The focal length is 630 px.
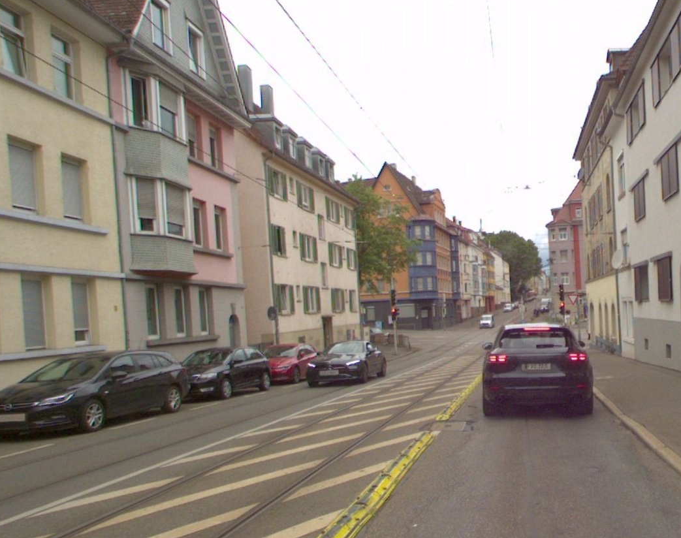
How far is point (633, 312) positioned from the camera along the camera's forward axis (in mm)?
22144

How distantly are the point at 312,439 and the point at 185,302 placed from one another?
52.8ft

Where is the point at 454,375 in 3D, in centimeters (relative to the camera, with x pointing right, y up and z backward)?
(429, -390, -2324)

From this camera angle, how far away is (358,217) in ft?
181

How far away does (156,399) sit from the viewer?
1544cm

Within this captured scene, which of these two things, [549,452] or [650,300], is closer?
[549,452]

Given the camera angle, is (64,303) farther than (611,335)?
No

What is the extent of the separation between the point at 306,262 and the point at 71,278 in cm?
1909

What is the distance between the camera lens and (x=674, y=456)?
20.6ft

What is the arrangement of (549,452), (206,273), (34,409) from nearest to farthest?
1. (549,452)
2. (34,409)
3. (206,273)

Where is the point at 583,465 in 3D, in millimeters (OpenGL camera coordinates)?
(2698, -2173, -6552)

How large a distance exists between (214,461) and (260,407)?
7.43m

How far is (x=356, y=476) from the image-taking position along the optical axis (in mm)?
6943

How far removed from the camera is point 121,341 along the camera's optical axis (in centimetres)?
2140

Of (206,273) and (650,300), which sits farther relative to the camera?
(206,273)

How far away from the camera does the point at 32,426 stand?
12.6 meters

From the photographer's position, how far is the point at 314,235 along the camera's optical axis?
39.6 meters

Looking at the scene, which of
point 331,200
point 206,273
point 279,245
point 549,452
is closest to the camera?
point 549,452

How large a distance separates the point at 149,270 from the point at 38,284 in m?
4.04

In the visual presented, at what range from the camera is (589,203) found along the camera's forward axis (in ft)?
120

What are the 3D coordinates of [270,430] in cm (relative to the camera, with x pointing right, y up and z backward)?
(-109, -277, -1151)

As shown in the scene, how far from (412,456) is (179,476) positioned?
8.72ft

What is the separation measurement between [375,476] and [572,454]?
2.45m
